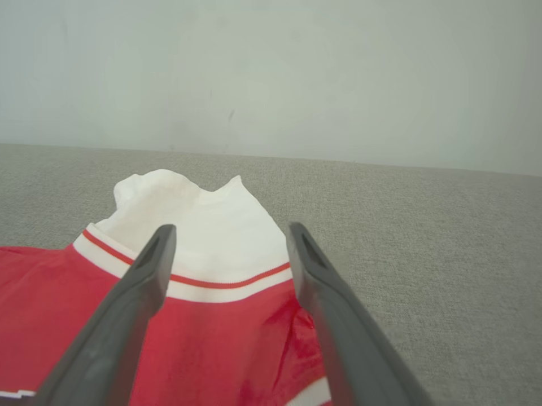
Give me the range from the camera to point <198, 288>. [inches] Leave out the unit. 6.5
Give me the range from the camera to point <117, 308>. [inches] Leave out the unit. 2.6
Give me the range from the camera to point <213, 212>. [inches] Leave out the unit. 9.0
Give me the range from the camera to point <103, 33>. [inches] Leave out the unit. 17.0
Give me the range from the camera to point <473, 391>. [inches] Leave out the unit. 5.4
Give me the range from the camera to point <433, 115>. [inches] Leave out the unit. 17.8
